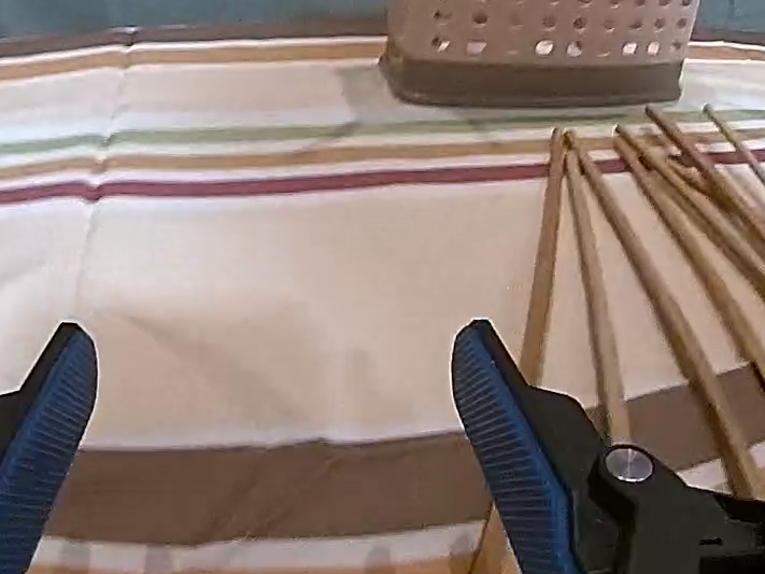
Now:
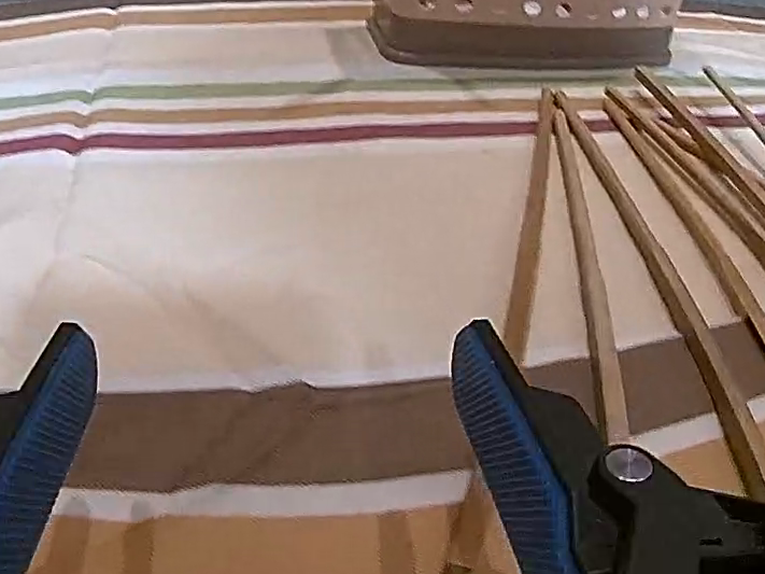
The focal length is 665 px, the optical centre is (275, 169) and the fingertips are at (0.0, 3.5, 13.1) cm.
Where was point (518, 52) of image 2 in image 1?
[529, 91]
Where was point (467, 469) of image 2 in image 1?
[480, 516]
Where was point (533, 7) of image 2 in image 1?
[544, 46]
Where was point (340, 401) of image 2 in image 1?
[358, 456]
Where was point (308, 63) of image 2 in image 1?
[321, 104]
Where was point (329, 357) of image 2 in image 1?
[346, 410]
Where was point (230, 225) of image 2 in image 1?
[246, 275]
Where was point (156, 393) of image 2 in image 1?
[176, 449]
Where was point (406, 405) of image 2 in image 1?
[423, 459]
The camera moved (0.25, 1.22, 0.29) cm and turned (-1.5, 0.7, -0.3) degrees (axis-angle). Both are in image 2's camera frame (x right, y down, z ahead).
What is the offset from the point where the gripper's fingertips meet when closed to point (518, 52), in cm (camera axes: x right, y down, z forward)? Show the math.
Match in image 1: (529, 91)
Lens distortion: too large to triangulate
Depth by eye: about 33.5 cm
Right of the camera: about 13.0 cm
Down from the camera: about -6.2 cm
From the fingertips = (right, down, depth) - fingertips = (13.0, -6.2, 33.5) - (0.0, 3.5, 13.1) = (13.0, -9.7, 20.4) cm
Between the fingers? no
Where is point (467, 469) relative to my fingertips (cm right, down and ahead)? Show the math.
Match in image 1: (480, 516)
Lens distortion: too large to triangulate
Depth by eye: about 14.8 cm
Right of the camera: about 4.8 cm
Down from the camera: about 7.5 cm
From the fingertips = (right, down, depth) - fingertips = (4.8, 7.5, 14.8) - (0.0, 3.5, 13.1) = (4.8, 4.0, 1.7) cm
Between the fingers? no
